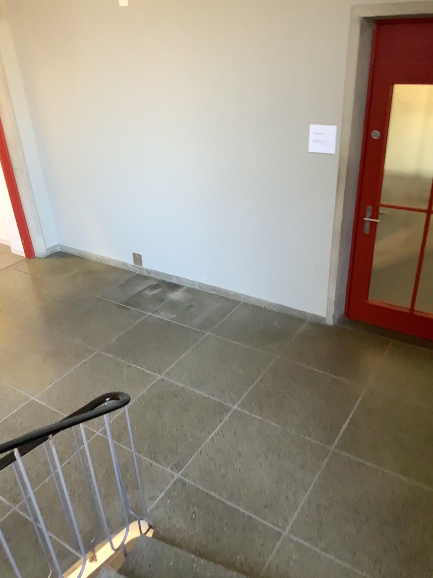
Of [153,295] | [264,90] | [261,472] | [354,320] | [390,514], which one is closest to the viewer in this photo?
[390,514]

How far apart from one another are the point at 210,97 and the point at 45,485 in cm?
314

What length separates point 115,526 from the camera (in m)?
2.51

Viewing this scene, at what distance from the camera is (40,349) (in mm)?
4141

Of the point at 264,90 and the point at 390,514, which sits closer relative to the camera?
the point at 390,514

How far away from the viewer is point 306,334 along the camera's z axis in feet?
13.7

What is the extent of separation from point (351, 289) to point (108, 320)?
2251mm

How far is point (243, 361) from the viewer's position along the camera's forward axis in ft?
12.7

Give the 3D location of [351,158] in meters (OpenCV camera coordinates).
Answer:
(1.05, -0.96, 3.67)

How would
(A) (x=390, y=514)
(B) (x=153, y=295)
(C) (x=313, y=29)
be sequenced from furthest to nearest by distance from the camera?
(B) (x=153, y=295), (C) (x=313, y=29), (A) (x=390, y=514)

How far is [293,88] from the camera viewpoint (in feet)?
11.7

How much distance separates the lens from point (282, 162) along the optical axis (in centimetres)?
388

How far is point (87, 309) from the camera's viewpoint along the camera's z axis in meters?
4.72

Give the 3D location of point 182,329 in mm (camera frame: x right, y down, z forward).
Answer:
(-297, 424, 4332)

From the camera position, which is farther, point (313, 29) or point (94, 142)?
point (94, 142)

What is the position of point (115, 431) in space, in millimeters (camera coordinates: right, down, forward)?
(-665, 982, 3168)

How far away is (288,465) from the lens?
2951 mm

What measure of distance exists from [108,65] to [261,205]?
6.43 feet

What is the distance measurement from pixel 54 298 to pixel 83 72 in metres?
2.26

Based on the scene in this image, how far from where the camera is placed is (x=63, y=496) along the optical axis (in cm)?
191

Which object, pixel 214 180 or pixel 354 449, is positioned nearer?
pixel 354 449

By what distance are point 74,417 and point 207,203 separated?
2901 millimetres

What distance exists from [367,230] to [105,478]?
2.71m
